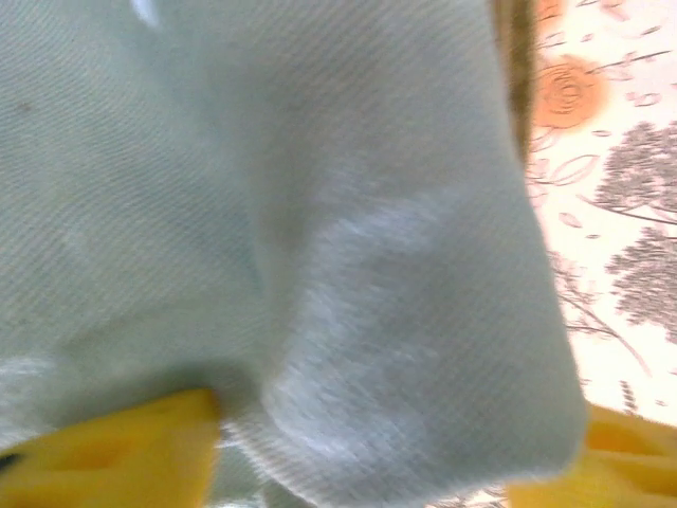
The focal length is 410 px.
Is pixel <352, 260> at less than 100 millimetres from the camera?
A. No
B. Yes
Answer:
B
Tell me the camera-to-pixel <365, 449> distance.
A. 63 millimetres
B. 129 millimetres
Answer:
A
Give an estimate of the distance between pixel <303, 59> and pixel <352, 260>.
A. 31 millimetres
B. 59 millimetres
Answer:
A
